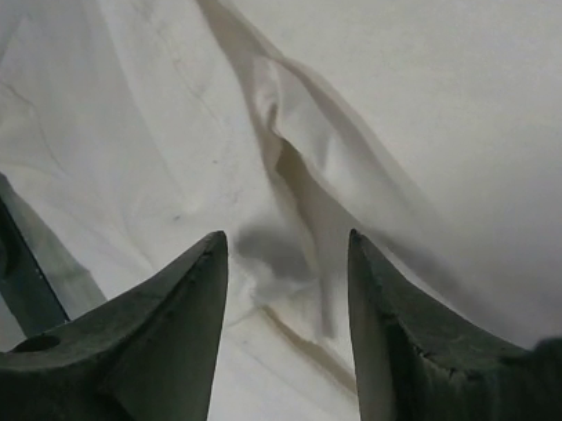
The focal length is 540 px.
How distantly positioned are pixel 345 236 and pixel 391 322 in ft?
0.254

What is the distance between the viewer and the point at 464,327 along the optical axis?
0.276ft

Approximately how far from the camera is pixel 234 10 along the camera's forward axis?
16.3 cm

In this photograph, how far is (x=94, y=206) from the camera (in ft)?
0.948

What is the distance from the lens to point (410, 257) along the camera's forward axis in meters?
0.148

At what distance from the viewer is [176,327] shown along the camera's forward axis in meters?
0.097

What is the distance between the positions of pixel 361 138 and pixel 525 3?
0.176 feet

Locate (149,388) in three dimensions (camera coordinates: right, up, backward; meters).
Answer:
(-0.019, -0.026, -0.082)

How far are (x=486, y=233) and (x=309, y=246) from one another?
0.194 feet

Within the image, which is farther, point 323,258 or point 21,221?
point 21,221

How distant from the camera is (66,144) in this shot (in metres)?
0.282

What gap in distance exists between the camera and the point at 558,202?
0.116m

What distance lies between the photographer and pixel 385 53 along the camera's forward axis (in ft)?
0.436

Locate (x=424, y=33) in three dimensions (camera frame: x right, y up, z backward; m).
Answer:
(0.034, 0.041, -0.124)

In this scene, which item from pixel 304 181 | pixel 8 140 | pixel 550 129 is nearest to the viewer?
pixel 550 129

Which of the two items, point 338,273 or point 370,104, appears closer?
point 370,104

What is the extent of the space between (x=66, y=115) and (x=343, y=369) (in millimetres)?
181

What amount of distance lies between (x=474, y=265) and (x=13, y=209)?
0.401m

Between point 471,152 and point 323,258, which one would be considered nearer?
point 471,152

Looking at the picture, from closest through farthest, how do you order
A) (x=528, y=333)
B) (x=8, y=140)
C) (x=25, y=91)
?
(x=528, y=333) < (x=25, y=91) < (x=8, y=140)

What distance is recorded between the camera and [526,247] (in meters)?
0.125

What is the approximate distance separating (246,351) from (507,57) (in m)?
0.172

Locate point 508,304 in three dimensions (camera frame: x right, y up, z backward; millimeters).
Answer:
(56, -23, -133)
